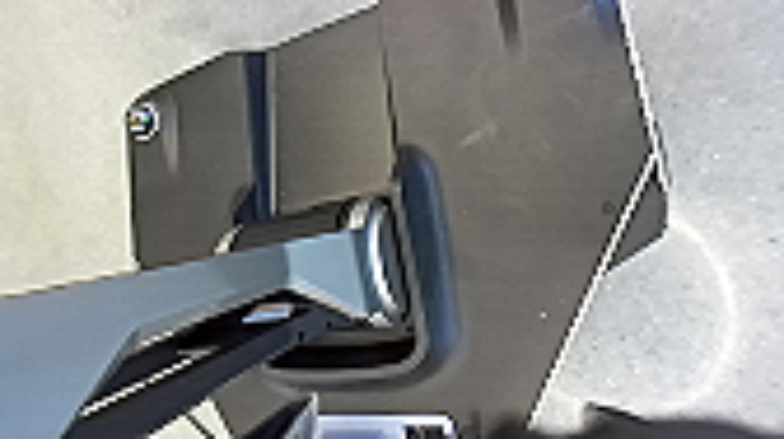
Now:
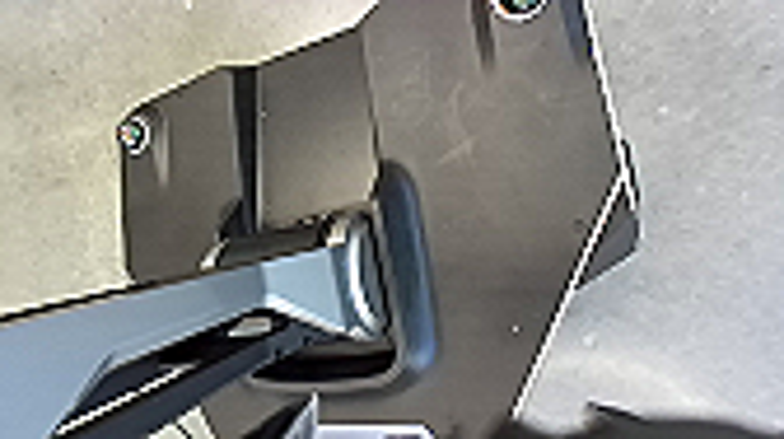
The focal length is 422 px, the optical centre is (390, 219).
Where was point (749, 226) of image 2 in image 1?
out of view
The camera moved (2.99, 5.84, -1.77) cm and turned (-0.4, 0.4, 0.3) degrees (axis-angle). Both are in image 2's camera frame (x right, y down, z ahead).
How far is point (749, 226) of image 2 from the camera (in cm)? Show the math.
Match in image 1: out of view, so can't triangulate
Estimated depth ≈ 55.9 cm
